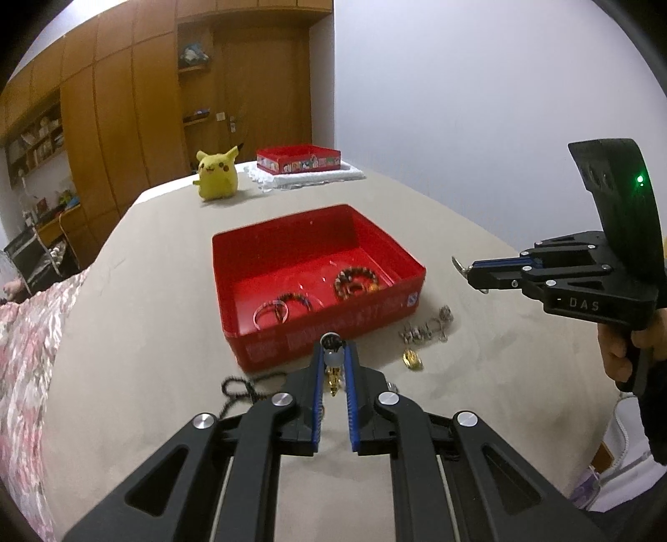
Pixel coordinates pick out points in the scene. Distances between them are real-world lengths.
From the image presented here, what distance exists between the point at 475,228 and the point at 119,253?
0.899 meters

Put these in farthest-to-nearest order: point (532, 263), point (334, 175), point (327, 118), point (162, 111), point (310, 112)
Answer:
point (310, 112), point (327, 118), point (162, 111), point (334, 175), point (532, 263)

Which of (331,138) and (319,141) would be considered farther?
(319,141)

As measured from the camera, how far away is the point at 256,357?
256 millimetres

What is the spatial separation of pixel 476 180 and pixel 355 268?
1039 millimetres

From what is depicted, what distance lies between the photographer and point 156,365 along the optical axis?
26.1 centimetres

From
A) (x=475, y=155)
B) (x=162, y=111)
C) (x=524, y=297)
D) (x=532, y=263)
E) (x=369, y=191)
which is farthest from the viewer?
(x=162, y=111)

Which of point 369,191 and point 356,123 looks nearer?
point 369,191

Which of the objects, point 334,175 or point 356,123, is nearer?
point 334,175

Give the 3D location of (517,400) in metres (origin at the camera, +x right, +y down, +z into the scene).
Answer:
(0.216, 0.137, 0.220)

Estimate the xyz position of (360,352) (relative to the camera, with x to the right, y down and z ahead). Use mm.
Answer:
(31, 80, 292)

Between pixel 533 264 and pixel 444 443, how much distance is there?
0.507 ft

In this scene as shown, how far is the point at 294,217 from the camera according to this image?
42.8 cm

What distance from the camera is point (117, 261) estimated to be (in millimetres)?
450

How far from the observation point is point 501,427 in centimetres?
19.8

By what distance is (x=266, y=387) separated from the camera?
0.256 metres

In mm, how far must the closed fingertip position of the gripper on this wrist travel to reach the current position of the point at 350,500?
156

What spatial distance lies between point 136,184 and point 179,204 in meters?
1.514

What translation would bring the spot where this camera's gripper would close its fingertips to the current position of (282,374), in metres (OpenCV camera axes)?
(-0.057, 0.066, 0.138)

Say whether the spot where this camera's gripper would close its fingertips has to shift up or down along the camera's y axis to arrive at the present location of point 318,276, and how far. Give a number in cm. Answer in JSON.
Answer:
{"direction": "up", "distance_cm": 4.6}

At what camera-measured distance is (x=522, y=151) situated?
0.749m

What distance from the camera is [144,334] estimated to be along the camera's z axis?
0.299 m

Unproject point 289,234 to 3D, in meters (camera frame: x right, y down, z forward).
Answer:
(-0.078, -0.086, 0.439)

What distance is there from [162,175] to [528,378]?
236.1 cm

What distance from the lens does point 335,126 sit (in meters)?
2.027

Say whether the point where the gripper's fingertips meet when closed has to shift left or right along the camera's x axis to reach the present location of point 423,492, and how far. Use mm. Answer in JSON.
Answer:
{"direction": "right", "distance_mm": 19}

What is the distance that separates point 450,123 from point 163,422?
1.499 m
